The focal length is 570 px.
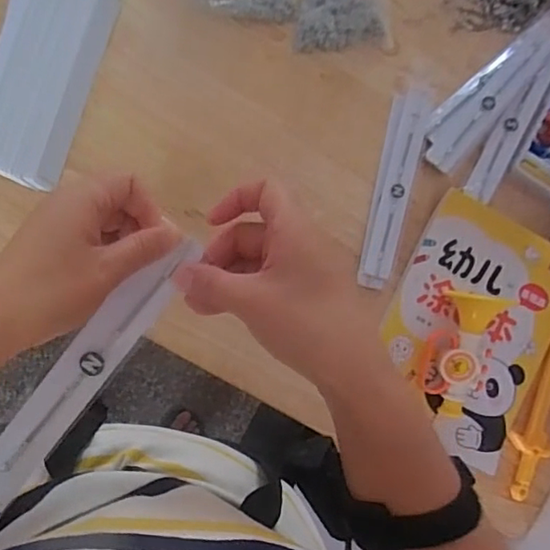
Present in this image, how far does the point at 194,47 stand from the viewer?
0.627 m

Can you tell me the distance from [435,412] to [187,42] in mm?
469

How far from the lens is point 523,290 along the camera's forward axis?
677 millimetres

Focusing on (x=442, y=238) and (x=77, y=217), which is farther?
(x=442, y=238)

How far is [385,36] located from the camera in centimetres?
67.6

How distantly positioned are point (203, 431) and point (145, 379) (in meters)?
0.175

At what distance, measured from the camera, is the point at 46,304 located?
0.861 ft

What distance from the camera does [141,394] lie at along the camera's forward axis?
47.51 inches

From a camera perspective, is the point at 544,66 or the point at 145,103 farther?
the point at 544,66

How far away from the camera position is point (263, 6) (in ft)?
2.083

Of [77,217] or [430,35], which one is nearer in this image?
[77,217]

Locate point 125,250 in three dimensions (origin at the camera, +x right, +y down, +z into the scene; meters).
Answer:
(-0.082, -0.012, 0.300)

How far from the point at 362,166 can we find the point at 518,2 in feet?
0.829

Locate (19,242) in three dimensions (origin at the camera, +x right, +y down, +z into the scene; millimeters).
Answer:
(-127, -15, 268)

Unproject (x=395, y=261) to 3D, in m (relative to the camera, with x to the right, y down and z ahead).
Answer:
(0.122, -0.007, 0.648)

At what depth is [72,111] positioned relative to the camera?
566 mm

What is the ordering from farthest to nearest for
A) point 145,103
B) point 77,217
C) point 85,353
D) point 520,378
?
point 520,378 > point 145,103 > point 85,353 > point 77,217

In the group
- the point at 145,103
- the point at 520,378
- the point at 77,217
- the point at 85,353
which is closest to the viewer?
the point at 77,217

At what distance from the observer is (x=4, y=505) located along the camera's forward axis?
0.316m

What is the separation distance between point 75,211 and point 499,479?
1.833 feet

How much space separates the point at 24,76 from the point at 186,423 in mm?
844

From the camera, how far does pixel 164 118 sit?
23.80 inches

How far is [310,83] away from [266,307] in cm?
41.5
